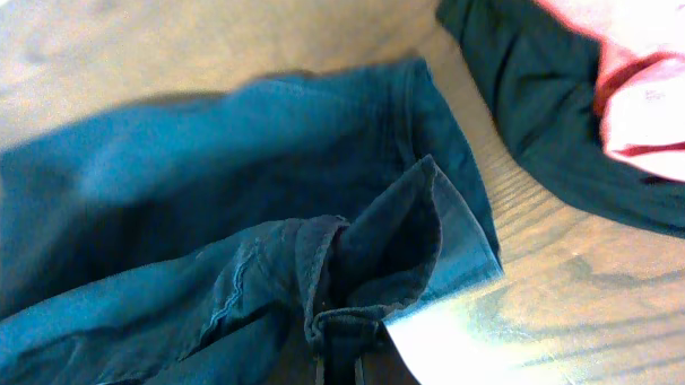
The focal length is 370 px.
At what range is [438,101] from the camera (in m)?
0.294

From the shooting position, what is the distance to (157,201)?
1.107 ft

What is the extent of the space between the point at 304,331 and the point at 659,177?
27.9cm

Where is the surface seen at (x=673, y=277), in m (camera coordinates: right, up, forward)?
(0.225, -0.058, 0.251)

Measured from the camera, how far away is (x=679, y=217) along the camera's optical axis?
0.246m

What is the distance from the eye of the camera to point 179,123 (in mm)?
336

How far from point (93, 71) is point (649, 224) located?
20.45 inches

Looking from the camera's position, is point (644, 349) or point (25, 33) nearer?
point (644, 349)

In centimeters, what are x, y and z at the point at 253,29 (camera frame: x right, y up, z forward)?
(-8.5, 15.5, 34.7)

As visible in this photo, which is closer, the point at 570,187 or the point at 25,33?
the point at 570,187

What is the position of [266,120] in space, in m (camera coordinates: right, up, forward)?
(-0.067, 0.064, 0.323)

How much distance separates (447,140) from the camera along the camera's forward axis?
0.287 meters

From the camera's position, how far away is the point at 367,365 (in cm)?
6.4

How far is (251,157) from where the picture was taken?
324 mm

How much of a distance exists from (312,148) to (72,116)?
276 mm

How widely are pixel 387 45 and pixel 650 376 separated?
30.9 cm

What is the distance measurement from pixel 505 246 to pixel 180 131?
0.294 m

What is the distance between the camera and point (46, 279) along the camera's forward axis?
34.0 cm

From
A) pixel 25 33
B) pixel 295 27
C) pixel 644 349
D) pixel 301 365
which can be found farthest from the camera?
pixel 25 33

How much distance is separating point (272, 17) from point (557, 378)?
1.240 ft

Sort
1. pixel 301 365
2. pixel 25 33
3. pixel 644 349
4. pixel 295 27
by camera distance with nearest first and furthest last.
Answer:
pixel 301 365 < pixel 644 349 < pixel 295 27 < pixel 25 33

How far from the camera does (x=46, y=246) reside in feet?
1.139

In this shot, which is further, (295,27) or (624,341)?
(295,27)
